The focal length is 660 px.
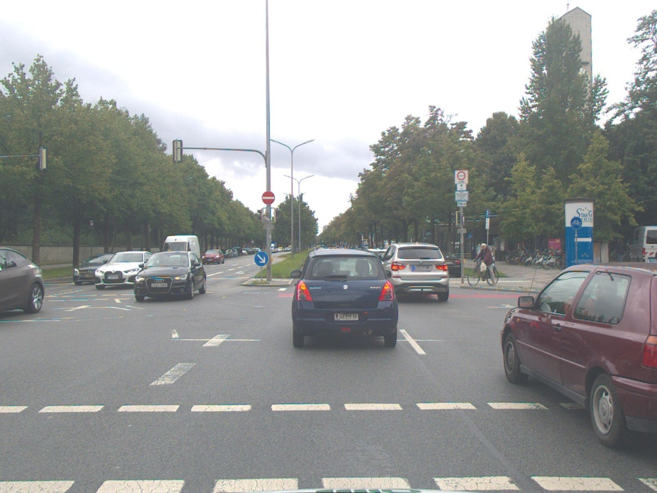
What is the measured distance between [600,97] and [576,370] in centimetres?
6021

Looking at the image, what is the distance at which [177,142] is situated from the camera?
29.9 metres

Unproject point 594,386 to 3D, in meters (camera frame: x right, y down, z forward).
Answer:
(2.20, 1.10, 5.46)

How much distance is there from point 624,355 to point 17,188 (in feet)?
130

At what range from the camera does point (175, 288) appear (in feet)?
63.2

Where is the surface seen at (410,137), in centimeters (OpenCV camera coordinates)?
(652, -823, 5255)

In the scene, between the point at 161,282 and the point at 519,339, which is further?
the point at 161,282

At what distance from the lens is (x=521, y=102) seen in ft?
209

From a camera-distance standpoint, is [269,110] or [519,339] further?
[269,110]

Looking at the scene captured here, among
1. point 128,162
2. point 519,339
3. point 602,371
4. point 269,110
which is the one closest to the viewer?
point 602,371

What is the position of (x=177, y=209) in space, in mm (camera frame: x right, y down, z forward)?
(-14962, -3457, 65708)

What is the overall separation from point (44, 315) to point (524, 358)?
1262 cm

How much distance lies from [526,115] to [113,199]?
38.8 meters

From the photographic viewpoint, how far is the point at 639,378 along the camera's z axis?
15.6ft

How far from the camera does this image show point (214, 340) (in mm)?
11211

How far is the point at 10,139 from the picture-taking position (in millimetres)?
37944

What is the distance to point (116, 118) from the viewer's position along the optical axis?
189 feet

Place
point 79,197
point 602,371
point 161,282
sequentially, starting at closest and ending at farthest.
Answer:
point 602,371, point 161,282, point 79,197

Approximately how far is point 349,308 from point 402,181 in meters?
43.6

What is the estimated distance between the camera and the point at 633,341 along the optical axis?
495 centimetres

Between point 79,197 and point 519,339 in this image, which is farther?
point 79,197

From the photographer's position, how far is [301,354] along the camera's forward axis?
972 cm

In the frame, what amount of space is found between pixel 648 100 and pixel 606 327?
64601 millimetres
